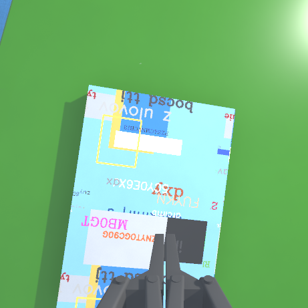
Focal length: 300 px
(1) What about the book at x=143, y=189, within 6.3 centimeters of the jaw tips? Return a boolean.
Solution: False
